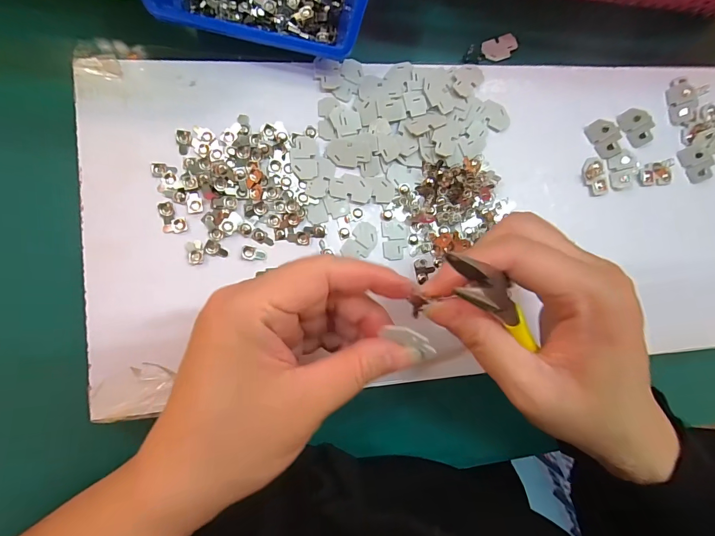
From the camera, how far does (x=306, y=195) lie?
22.8 centimetres

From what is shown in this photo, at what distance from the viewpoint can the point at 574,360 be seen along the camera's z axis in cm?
15.3

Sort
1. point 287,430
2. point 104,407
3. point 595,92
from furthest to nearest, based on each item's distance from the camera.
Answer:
point 595,92 > point 104,407 > point 287,430

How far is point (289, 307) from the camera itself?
149 millimetres

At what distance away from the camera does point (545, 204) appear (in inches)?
10.12

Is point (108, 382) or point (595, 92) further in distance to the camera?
point (595, 92)

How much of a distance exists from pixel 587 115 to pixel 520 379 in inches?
8.21

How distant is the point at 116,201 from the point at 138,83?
7.1 cm

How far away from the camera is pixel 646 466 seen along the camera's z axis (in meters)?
0.171

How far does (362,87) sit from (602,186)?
0.583 feet

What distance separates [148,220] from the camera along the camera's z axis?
8.49 inches

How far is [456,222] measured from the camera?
0.244 metres

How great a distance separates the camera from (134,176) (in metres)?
0.215

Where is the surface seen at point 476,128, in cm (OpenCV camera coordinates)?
(7.9, -9.3, 24.7)

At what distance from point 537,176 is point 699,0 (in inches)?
7.11

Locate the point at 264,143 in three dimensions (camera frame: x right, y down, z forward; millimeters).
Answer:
(-56, -75, 225)

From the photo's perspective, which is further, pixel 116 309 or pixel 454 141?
pixel 454 141

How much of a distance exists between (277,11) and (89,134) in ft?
0.442

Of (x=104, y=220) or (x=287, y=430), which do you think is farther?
(x=104, y=220)

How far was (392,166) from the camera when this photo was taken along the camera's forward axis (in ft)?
0.780

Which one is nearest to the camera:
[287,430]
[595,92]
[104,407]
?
[287,430]

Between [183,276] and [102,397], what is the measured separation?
0.261 ft

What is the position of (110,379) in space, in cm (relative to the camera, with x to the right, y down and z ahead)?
(-14.0, 6.3, 21.1)
